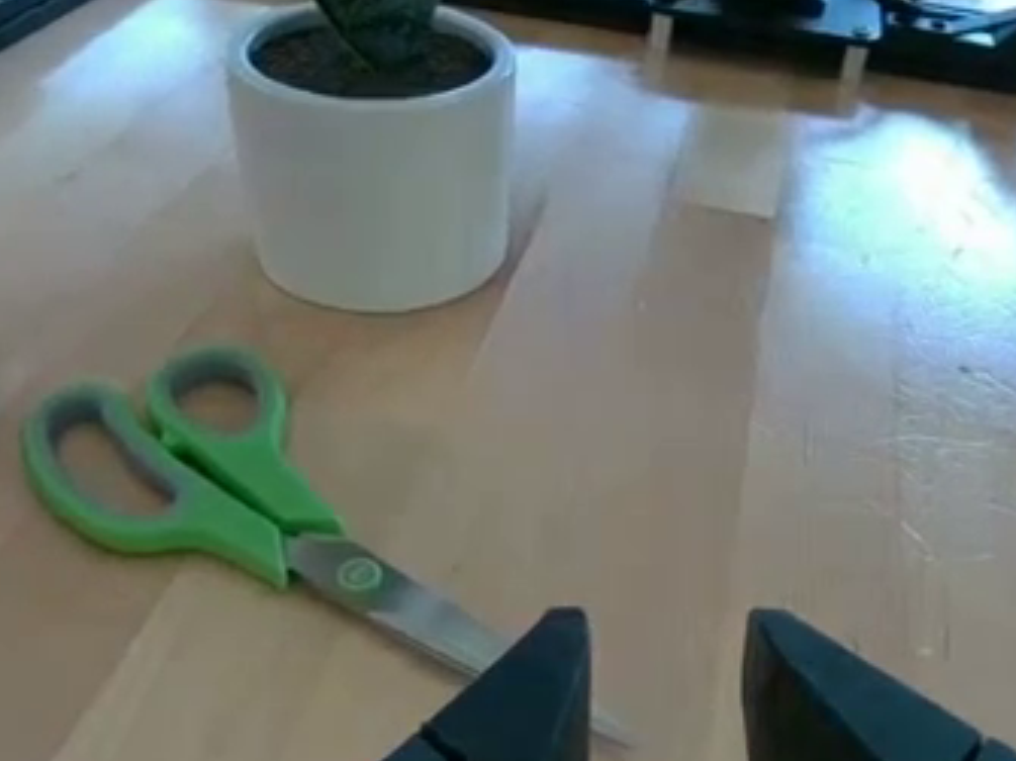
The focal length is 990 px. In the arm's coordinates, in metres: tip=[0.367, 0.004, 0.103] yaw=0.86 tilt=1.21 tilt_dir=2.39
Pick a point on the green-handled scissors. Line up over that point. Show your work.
Green-handled scissors: at (228, 498)
Going straight down, the gripper lands: below the image
Error right in the image ≈ -0.091 m
Error up in the image ≈ 0.127 m
Image right, in the arm's axes = (cos(yaw), sin(yaw)) = (cos(0.86), sin(0.86)) = (0.652, 0.758)
Image up, in the arm's axes = (-sin(yaw), cos(yaw)) = (-0.758, 0.652)
Move = error right × image right + error up × image up = -0.091 × (0.652, 0.758) + 0.127 × (-0.758, 0.652) = (-0.156, 0.014) m
New position = tip + move = (0.367, 0.004) + (-0.156, 0.014) = (0.211, 0.018) m
Length of the move = √((-0.156)² + 0.014²) = 0.157 m
Lined up before the move (within 0.02 m)? 0.157 ≥ 0.02, so no
